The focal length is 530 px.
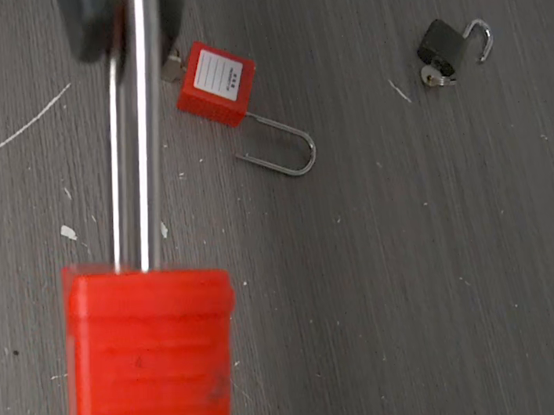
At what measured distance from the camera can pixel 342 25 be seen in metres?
0.45

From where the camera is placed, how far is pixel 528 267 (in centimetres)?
44.6

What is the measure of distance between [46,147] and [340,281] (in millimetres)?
215

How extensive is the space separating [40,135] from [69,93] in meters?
0.04

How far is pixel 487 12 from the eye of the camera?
51.2 centimetres

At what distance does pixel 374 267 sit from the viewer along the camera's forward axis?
394 millimetres

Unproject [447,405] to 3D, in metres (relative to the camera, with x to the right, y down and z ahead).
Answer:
(0.111, 0.128, 0.382)

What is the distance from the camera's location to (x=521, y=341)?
422 millimetres

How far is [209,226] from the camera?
0.35 m

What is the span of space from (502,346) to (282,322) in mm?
166

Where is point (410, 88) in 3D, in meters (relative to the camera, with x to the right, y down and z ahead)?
(0.094, -0.081, 0.457)

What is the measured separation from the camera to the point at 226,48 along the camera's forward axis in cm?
40.4

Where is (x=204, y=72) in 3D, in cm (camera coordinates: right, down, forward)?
(-5.2, -8.3, 36.6)

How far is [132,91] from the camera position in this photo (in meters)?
0.07

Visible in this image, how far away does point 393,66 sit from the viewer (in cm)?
45.8

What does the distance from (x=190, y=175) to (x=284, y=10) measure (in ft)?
0.49

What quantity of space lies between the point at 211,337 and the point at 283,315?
295 mm

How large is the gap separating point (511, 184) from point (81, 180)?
1.070 ft
